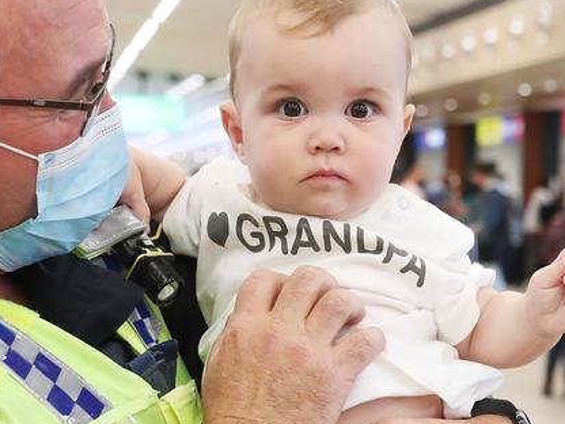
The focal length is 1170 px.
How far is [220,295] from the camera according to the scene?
1517mm

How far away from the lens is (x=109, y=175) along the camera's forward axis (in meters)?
1.29

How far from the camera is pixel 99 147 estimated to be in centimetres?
126

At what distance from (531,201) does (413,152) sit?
875 centimetres

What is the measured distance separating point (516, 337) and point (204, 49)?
62.3 feet

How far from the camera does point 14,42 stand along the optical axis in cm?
116

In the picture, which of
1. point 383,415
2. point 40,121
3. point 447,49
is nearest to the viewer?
point 40,121

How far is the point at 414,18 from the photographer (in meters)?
17.1

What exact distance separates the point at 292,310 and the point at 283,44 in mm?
381

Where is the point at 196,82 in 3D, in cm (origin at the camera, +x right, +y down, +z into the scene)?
(-192, -289, 2656)

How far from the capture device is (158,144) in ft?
76.7

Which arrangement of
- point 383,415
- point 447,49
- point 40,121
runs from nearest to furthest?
point 40,121
point 383,415
point 447,49

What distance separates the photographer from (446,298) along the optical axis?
5.10ft

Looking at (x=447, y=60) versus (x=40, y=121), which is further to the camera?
(x=447, y=60)

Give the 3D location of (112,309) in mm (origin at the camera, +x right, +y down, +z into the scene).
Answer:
(-182, 105, 1253)

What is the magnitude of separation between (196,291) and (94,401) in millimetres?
473

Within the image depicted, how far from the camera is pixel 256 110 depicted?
154 cm

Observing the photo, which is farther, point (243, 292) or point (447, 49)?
point (447, 49)

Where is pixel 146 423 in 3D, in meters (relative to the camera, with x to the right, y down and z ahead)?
(-0.14, 0.21, 1.16)

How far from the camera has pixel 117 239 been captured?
1430 mm

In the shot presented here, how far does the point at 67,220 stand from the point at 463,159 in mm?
22083

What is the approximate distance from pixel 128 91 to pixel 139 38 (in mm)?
8290
